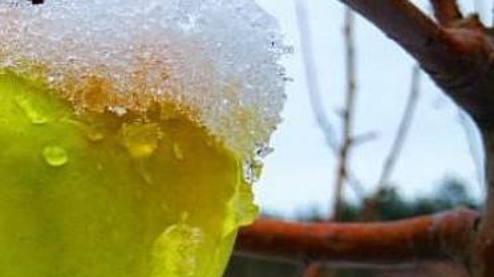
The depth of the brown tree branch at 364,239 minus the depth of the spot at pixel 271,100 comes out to 120mm.
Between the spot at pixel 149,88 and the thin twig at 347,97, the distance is 502mm.
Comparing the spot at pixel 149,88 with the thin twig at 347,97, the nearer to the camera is the spot at pixel 149,88.
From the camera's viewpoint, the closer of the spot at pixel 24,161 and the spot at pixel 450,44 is the spot at pixel 24,161.
